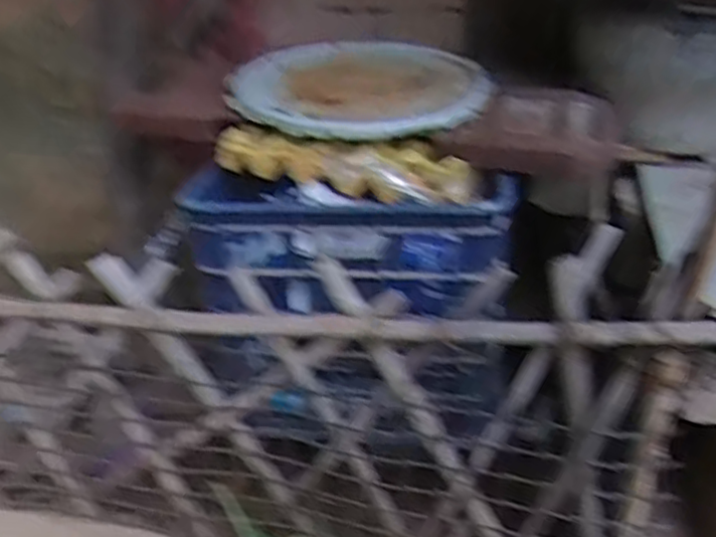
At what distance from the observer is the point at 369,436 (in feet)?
2.624

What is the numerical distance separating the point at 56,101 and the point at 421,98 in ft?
2.465

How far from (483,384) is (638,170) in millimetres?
329

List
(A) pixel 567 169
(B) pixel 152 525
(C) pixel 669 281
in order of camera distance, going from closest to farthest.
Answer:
(C) pixel 669 281, (A) pixel 567 169, (B) pixel 152 525

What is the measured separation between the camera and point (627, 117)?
85.8cm

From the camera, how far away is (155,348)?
0.795 meters

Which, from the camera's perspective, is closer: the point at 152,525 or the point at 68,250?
the point at 152,525

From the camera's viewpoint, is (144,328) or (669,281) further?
(144,328)

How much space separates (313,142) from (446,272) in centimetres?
20.2

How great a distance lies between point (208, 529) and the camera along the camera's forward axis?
92.5 centimetres

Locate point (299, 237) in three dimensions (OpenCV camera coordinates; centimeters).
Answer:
(-6.2, -3.2, 74.6)

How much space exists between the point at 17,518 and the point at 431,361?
0.639 m

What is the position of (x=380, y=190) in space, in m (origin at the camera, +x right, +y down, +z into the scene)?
(0.025, -0.087, 0.786)

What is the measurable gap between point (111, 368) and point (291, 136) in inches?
13.34

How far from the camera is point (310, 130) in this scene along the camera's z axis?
0.759 meters

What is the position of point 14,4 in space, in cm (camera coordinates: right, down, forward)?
(-58.7, -45.2, 123.0)

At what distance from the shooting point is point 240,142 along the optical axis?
810mm

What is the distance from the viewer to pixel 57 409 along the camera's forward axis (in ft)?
2.910

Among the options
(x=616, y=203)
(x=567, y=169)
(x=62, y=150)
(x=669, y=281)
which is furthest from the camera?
(x=62, y=150)

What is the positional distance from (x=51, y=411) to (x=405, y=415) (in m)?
0.451

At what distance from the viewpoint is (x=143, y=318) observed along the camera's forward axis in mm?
768

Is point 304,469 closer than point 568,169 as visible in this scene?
No

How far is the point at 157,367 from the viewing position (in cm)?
81.3
